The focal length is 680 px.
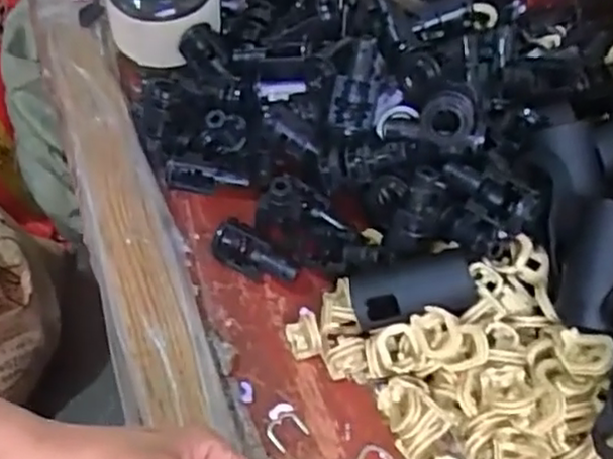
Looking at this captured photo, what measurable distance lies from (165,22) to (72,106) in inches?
3.36

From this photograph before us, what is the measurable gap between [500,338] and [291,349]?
0.111 meters

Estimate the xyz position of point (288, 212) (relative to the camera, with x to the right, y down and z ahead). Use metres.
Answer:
(-0.011, -0.009, 0.392)

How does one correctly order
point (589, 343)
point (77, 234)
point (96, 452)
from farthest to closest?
point (77, 234), point (589, 343), point (96, 452)

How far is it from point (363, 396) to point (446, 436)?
4.7 centimetres

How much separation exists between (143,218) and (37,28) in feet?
0.693

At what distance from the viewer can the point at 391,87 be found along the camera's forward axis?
40.5 cm

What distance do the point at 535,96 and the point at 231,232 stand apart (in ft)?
0.637

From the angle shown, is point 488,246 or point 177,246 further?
point 177,246

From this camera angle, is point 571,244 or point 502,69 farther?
point 502,69

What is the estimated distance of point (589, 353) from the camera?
344 mm

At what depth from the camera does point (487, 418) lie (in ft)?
1.114

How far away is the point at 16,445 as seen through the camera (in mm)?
260

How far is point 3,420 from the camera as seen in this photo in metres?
0.269

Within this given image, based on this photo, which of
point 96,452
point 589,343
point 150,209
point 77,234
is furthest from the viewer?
point 77,234

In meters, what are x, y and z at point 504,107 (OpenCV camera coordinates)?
(0.117, -0.073, 0.424)

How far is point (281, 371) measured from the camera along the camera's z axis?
375mm

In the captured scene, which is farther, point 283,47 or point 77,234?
point 77,234

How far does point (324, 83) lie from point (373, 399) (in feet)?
0.620

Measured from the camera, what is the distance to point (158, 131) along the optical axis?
1.407ft

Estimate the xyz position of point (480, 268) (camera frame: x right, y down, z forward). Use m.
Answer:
(0.092, 0.022, 0.374)

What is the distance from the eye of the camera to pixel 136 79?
0.508 metres

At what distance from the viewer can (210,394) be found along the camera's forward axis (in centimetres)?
35.9
